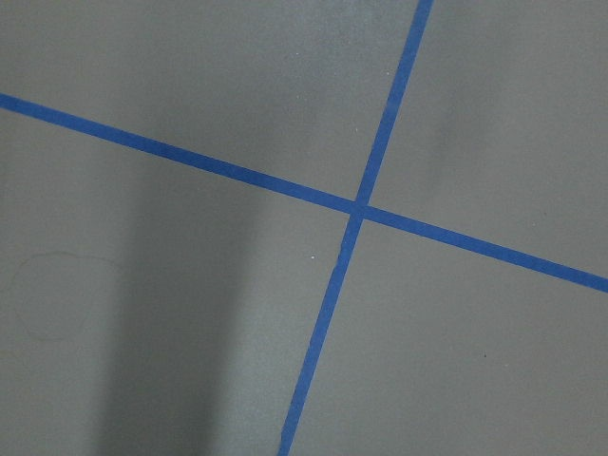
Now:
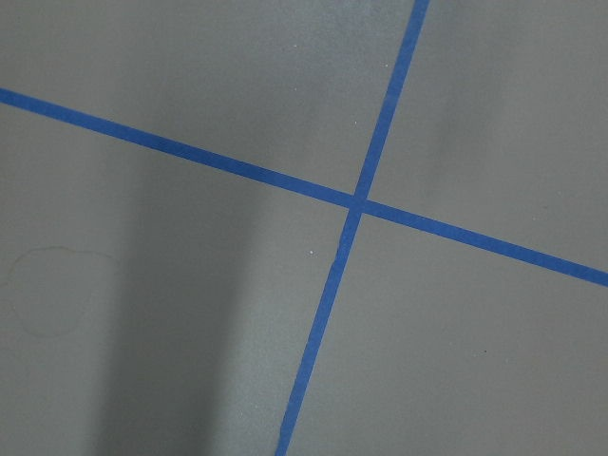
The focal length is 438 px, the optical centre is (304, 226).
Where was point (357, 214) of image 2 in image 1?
[358, 220]
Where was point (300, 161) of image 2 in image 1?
[302, 168]
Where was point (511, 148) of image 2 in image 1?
[511, 155]
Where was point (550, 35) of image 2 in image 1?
[550, 43]
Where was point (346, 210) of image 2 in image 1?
[347, 216]
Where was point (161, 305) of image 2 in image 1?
[164, 310]
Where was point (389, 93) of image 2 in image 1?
[390, 100]
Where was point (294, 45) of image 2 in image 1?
[297, 52]
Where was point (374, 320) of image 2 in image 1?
[375, 325]
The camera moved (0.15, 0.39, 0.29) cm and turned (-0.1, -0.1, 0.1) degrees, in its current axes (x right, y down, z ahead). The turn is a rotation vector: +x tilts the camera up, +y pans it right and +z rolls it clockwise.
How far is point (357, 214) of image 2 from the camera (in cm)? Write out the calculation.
Same point in image 1: (358, 220)
Lens distortion: small
Without the rotation = (358, 220) rotated by (0.1, 0.1, -0.1) degrees = (359, 219)
Disparity in y = 219 − 214 = 5 px, too small to triangulate
Depth ≈ 32.8 cm
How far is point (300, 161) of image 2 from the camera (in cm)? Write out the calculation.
Same point in image 1: (302, 168)
Lens distortion: small
Without the rotation = (302, 168) rotated by (0.1, 0.1, -0.1) degrees = (303, 167)
Disparity in y = 167 − 161 = 6 px, too small to triangulate
Depth ≈ 32.4 cm
